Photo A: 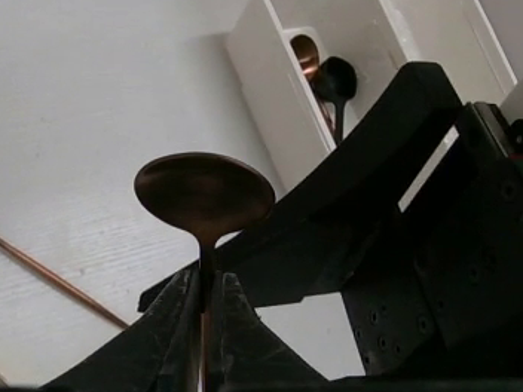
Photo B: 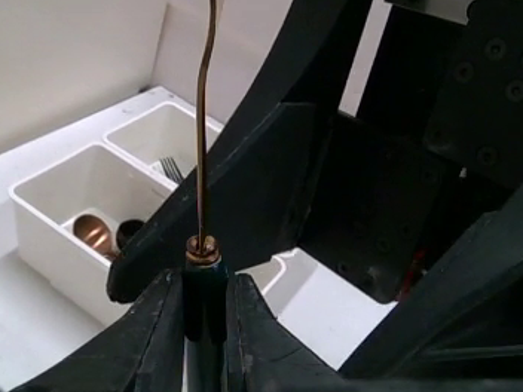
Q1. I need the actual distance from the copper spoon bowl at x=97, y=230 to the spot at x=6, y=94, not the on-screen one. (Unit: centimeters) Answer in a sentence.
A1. The actual distance between the copper spoon bowl at x=97, y=230 and the spot at x=6, y=94 is close to 21.9 centimetres.

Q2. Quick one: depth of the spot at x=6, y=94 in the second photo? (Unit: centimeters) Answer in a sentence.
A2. The estimated depth of the spot at x=6, y=94 in the second photo from the camera is 70.9 centimetres.

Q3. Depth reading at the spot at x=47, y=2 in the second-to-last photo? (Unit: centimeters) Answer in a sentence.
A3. The distance between the lens and the spot at x=47, y=2 in the second-to-last photo is 51.3 centimetres.

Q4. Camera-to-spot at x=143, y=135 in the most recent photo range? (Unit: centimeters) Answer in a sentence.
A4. The estimated depth of the spot at x=143, y=135 in the most recent photo from the camera is 75.5 centimetres.

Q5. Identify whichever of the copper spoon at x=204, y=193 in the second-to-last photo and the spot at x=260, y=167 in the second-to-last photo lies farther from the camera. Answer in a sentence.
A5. Of the two, the copper spoon at x=204, y=193 in the second-to-last photo and the spot at x=260, y=167 in the second-to-last photo, the farther is the spot at x=260, y=167 in the second-to-last photo.

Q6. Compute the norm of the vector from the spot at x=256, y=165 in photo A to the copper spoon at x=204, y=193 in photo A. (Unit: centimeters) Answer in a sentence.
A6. The copper spoon at x=204, y=193 in photo A lies at a distance from the spot at x=256, y=165 in photo A of about 44.3 centimetres.

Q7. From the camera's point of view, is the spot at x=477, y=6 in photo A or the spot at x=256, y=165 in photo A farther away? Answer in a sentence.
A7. Of the spot at x=256, y=165 in photo A and the spot at x=477, y=6 in photo A, the one sitting further away is the spot at x=477, y=6 in photo A.

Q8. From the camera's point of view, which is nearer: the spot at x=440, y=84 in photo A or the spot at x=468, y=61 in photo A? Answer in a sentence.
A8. The nearer to the camera, of the spot at x=440, y=84 in photo A and the spot at x=468, y=61 in photo A, is the spot at x=440, y=84 in photo A.

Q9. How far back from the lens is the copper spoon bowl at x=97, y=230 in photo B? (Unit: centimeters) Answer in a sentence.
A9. The copper spoon bowl at x=97, y=230 in photo B lies at roughly 65.1 centimetres from the camera.

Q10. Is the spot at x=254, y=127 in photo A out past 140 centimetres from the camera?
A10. no

